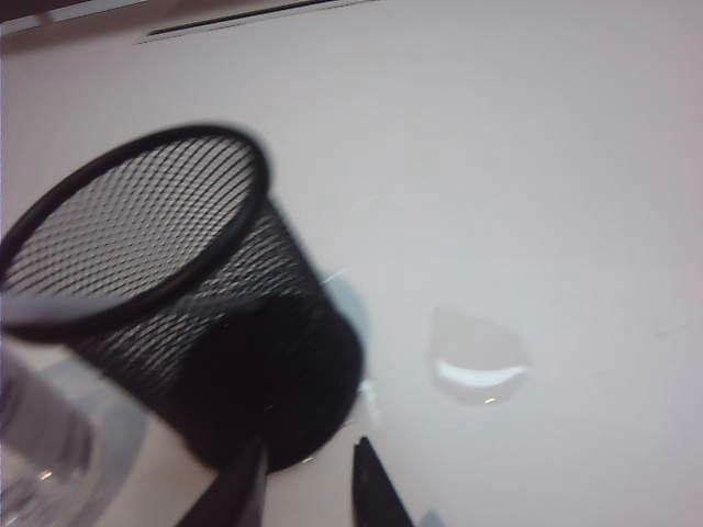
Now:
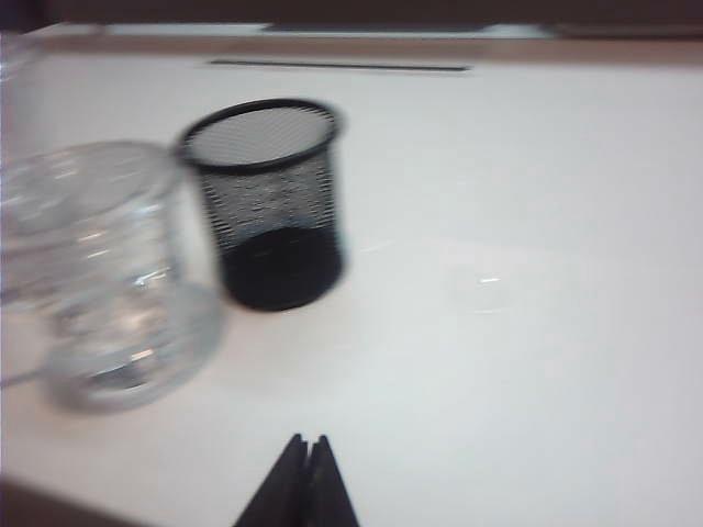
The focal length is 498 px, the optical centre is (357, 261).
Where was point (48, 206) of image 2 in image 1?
out of view
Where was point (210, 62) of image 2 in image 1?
[147, 34]
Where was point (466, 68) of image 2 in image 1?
out of view
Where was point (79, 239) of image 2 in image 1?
out of view
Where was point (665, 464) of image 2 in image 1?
out of view
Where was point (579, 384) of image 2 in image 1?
out of view
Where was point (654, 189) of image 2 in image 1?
out of view
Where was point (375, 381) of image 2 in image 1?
out of view
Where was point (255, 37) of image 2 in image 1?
out of view
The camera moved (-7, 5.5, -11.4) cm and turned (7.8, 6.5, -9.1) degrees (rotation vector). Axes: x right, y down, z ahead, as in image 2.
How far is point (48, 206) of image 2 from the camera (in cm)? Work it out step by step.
Match in image 1: out of view, so can't triangulate
Estimated depth: about 21.3 cm
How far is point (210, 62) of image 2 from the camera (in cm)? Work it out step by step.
Match in image 1: (147, 34)
Lens distortion: small
With the camera's turn undone = (147, 34) rotated by (-7.8, -6.5, 9.1) degrees = (125, 68)
Disparity in x = 125 - 210 = -85 px
Pixels from centre = 125 - 357 = -232 px
Depth = (focal length * move right - pixels from centre * move ahead) / disparity = (498 * (-7) - (-232) * (-11.4)) / (-85) = (-3486 - 2644.8) / (-85) = -6130.8 / (-85) = 72.1 cm
